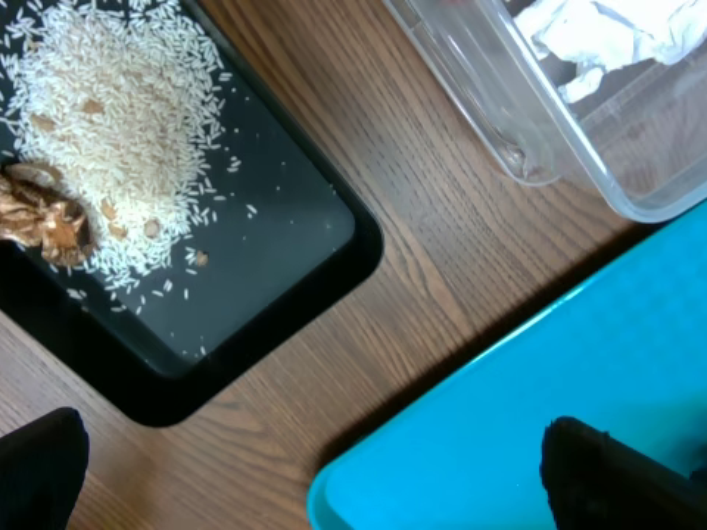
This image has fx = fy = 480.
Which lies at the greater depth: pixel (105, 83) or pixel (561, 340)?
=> pixel (561, 340)
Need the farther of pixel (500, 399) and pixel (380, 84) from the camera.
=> pixel (500, 399)
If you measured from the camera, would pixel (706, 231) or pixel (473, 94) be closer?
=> pixel (473, 94)
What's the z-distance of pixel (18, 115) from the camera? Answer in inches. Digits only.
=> 9.6
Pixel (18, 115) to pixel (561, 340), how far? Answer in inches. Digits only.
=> 14.2
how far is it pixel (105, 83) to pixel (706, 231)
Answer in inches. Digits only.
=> 14.7
